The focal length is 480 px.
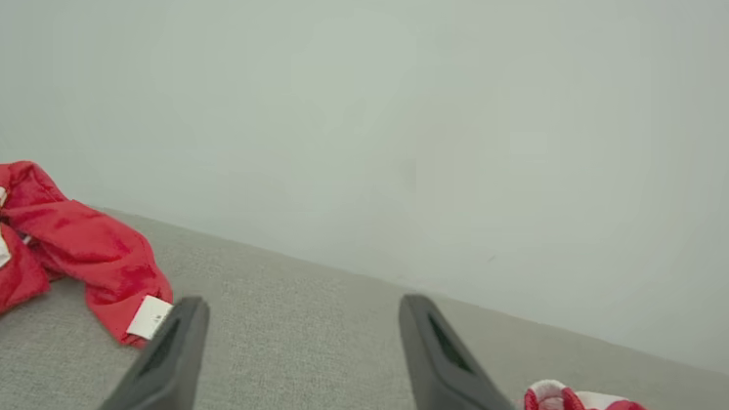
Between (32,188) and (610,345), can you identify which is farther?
(610,345)

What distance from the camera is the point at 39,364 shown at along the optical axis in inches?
8.64

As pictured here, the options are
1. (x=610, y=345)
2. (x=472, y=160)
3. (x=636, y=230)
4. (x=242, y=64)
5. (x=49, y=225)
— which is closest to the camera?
(x=49, y=225)

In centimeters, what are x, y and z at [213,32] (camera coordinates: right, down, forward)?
(-17.5, -20.1, 55.7)

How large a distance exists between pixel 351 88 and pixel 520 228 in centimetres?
29.9

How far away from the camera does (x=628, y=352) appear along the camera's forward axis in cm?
51.2

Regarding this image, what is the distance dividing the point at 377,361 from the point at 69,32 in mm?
516

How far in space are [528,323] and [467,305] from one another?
0.063 meters

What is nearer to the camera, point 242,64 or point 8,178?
point 8,178

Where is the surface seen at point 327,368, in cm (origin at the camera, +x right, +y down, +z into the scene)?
(-2.2, 10.1, 29.4)

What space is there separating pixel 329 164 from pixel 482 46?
225mm

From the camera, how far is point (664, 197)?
70.1 centimetres

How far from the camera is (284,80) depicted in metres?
0.585

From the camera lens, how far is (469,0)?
1.919ft

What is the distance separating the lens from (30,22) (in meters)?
0.525

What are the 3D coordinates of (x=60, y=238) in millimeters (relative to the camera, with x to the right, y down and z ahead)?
(-182, 20, 266)

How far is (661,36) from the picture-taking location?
0.629 meters

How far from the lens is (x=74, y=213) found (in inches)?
10.94

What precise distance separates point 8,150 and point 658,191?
853 millimetres

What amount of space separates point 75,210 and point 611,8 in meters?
0.610

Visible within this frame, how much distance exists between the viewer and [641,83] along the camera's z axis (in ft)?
2.115

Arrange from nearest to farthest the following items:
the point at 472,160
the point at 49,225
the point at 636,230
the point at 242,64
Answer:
the point at 49,225 → the point at 242,64 → the point at 472,160 → the point at 636,230

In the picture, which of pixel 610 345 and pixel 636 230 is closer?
pixel 610 345
